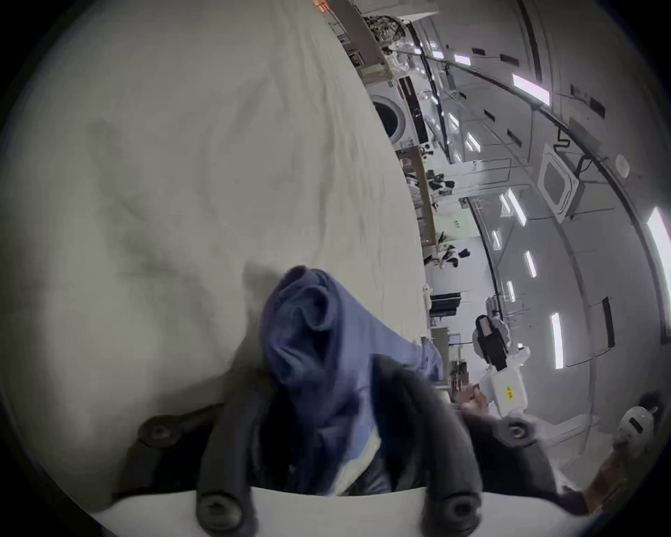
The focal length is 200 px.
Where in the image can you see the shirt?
(319, 356)

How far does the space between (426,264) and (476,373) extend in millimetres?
7073

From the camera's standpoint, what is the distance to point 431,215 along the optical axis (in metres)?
1.995

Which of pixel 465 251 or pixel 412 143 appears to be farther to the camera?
pixel 465 251

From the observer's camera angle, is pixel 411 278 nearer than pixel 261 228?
No

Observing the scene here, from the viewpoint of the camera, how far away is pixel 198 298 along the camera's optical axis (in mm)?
65

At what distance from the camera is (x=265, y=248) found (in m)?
0.102

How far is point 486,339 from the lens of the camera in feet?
1.028

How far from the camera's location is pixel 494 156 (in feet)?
16.570

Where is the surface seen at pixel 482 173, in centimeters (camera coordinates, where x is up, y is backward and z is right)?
(332.1, -516.9, 506.9)

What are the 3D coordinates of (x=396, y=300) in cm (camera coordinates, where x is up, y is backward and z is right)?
(-6.5, -39.8, 12.6)

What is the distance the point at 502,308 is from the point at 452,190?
5856 millimetres

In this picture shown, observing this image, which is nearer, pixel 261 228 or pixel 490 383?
pixel 261 228

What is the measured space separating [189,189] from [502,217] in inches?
419.50

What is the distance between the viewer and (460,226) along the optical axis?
482.4 cm

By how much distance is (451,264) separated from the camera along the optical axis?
13.174 ft

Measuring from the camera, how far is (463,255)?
3905mm

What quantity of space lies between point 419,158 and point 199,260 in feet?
6.007
